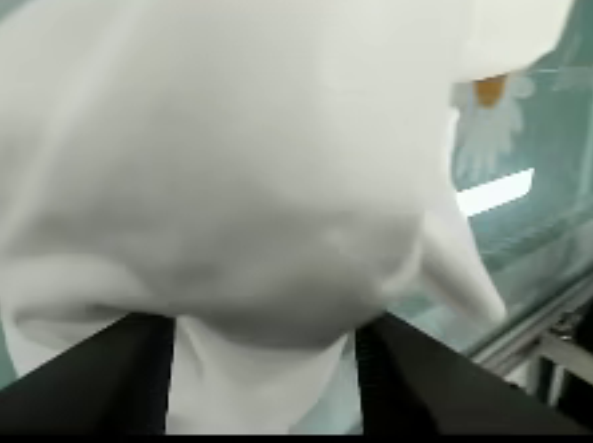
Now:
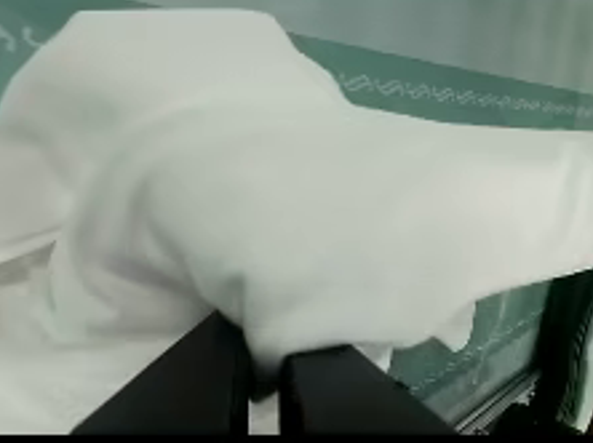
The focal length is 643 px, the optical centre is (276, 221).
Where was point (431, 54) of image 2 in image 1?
out of view
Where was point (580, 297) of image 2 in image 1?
out of view
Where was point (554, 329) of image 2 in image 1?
out of view
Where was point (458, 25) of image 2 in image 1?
out of view
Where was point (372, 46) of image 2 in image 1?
out of view
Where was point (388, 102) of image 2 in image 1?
out of view
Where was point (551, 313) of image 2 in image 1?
out of view
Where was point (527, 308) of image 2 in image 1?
out of view
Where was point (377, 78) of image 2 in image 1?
out of view
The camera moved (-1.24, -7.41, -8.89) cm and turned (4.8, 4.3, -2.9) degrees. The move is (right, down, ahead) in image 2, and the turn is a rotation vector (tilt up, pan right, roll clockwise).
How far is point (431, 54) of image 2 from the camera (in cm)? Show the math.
Same point in image 1: out of view, so can't triangulate
Depth ≈ 40.1 cm
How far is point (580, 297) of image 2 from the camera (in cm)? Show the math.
Same point in image 1: out of view, so can't triangulate
Depth ≈ 72.2 cm
